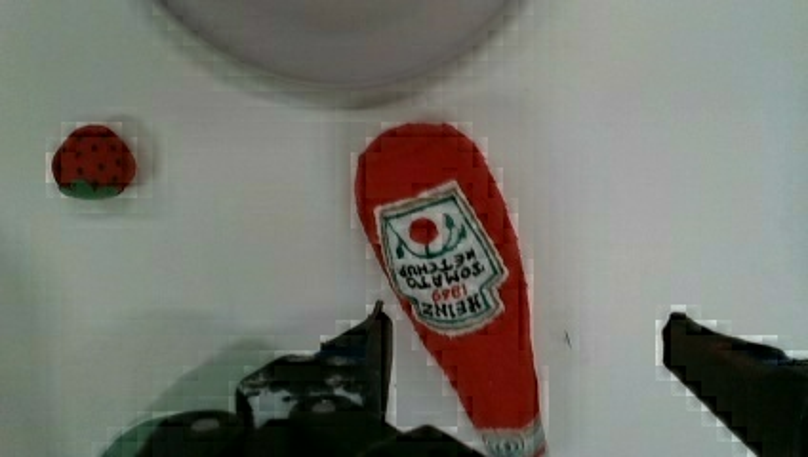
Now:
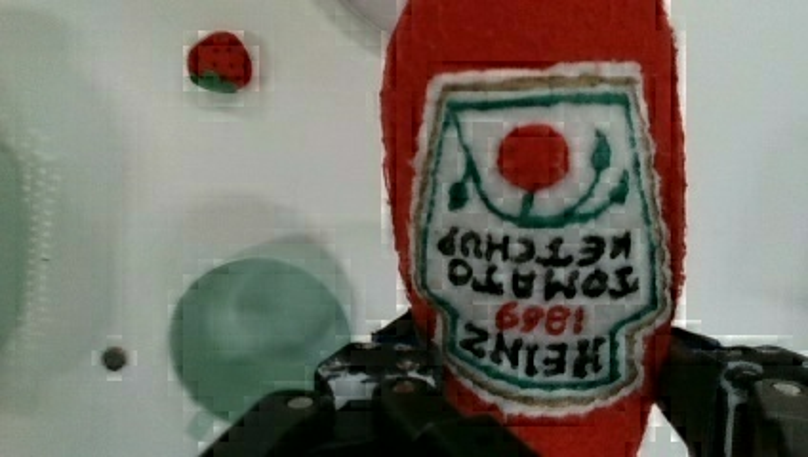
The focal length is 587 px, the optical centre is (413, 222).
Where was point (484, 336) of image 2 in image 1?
moved
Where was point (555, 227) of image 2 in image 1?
moved
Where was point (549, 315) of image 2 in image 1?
moved
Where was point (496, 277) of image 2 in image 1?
moved
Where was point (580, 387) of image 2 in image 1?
moved
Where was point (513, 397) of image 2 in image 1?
moved
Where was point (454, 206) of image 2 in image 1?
moved
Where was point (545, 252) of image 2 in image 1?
moved
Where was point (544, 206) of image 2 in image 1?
moved
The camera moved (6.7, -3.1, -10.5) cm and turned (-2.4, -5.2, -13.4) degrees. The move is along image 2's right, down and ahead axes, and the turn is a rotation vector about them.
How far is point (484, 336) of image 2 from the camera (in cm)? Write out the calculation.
Match in image 1: it moved, so can't triangulate
Depth by eye ≈ 13.2 cm
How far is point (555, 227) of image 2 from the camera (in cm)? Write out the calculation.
Match in image 1: it moved, so can't triangulate
Depth by eye ≈ 13.2 cm
